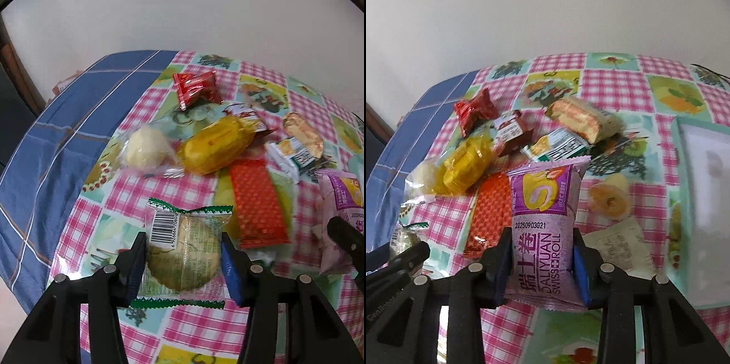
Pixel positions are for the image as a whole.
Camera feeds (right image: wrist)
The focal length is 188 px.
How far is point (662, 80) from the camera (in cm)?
25.6
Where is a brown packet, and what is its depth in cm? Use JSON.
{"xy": [511, 133], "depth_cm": 25.3}
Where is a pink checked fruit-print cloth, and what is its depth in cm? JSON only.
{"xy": [612, 91], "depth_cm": 27.2}
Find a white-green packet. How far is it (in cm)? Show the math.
Position in the image: (560, 146)
Opposite edges: (522, 150), (584, 139)
Size in the image = √((584 - 522)² + (150 - 139)²) = 63 px
Real size ≈ 7.6 cm
Depth = focal length × real size / size in the image = 188 × 7.6 / 63 = 22.7 cm
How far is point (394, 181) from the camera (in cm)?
33.0
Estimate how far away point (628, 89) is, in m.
0.26
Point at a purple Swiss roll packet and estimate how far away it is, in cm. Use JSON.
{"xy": [544, 212], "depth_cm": 10.0}
